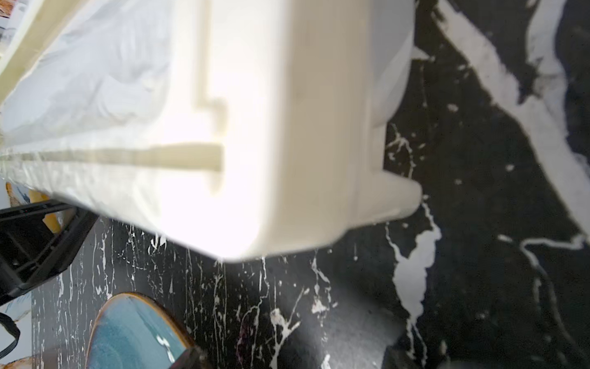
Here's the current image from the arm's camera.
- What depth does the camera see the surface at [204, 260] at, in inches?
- about 6 in
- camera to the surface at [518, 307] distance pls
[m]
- about 0.07 m
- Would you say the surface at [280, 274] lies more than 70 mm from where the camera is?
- yes
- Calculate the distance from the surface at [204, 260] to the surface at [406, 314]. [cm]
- about 12 cm
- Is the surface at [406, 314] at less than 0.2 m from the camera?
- yes
